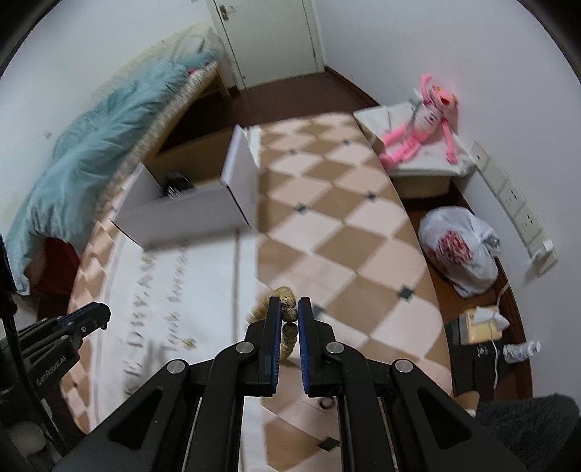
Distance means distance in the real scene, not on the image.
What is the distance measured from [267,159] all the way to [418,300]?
28.1cm

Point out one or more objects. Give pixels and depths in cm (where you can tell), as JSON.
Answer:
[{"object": "wooden bead bracelet", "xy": [287, 316]}, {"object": "pink plush toy", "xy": [421, 127], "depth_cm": 59.5}]

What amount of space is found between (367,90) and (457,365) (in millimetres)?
1563

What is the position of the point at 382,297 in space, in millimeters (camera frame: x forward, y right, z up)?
(185, 83, -45)

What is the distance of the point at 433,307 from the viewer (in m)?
0.17

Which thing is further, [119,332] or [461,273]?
[461,273]

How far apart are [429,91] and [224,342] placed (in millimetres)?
879

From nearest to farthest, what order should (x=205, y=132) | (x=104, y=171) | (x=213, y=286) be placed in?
(x=213, y=286)
(x=104, y=171)
(x=205, y=132)

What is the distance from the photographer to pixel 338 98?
1.37 m

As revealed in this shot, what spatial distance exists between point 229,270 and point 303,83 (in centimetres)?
213.6

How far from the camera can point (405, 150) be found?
0.62m

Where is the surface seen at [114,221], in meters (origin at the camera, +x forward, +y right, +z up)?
(0.228, -0.228, 0.034)

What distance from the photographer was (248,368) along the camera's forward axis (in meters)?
0.07

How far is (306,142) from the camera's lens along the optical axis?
1.090ft

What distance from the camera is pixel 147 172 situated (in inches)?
11.83

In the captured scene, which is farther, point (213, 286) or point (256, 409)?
point (213, 286)

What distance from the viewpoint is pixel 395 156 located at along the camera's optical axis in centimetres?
60.4

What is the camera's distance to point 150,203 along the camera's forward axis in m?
0.31
